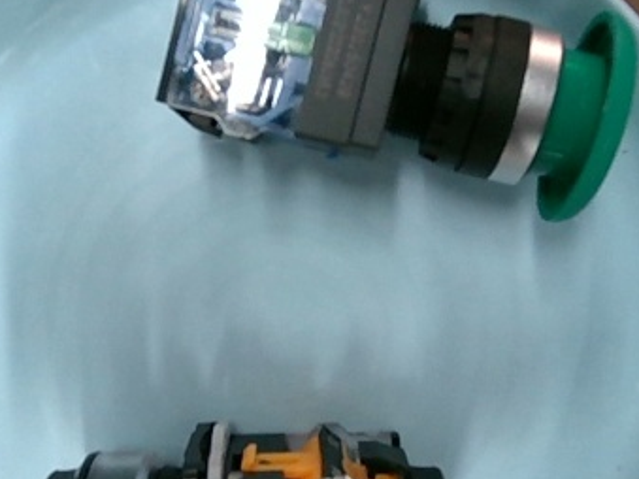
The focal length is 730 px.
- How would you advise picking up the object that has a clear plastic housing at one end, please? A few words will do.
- Gently grip its dark middle section
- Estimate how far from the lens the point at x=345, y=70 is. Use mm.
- 124 millimeters
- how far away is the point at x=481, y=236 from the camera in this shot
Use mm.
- 155 millimeters
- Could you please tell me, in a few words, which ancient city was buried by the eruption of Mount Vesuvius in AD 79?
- The Roman city of Pompeii
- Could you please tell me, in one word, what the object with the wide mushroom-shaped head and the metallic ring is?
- Button
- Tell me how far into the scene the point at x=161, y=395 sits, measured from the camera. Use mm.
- 160 millimeters
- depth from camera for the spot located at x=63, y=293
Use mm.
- 157 millimeters
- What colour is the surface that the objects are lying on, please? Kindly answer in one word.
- Blue
